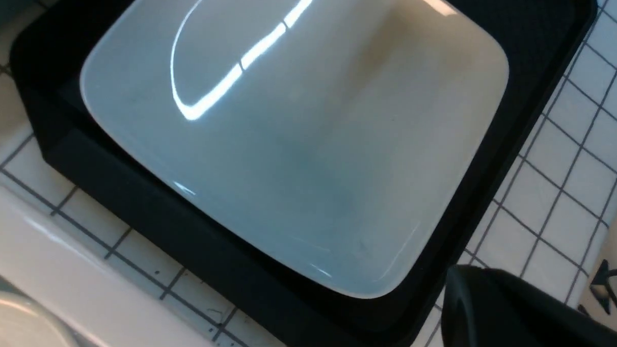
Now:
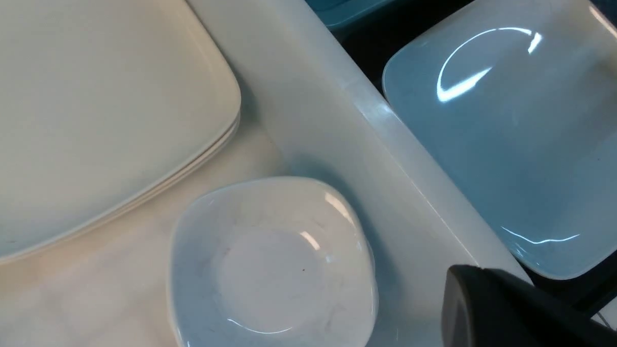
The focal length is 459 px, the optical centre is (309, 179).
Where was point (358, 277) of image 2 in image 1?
out of view
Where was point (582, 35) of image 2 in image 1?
out of view
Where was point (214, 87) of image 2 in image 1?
out of view
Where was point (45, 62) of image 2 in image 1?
out of view
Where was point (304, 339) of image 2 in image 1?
out of view
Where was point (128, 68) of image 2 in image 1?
out of view
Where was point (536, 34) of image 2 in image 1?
out of view
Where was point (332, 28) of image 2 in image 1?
out of view
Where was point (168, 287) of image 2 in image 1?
out of view
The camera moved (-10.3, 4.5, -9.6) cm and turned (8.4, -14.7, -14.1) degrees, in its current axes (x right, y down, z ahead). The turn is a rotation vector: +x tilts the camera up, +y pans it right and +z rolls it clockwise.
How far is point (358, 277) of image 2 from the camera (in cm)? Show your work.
Match in image 1: out of view, so can't triangulate
Estimated depth: about 29.1 cm
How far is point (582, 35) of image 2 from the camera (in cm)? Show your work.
Match in image 1: out of view, so can't triangulate
Estimated depth: about 43.4 cm
